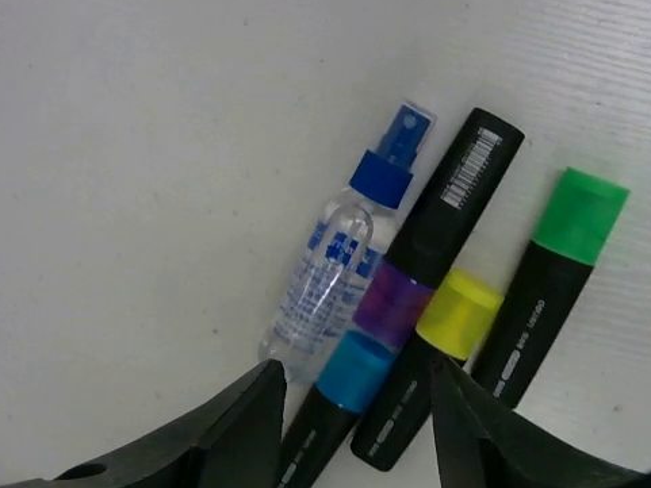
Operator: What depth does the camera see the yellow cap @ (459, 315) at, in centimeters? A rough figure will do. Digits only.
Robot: 23
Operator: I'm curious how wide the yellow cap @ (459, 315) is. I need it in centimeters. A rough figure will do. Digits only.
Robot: 3
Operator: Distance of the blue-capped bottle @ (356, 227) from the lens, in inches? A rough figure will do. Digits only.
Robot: 9
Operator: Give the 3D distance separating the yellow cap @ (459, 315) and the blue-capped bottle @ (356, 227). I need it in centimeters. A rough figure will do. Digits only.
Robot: 6
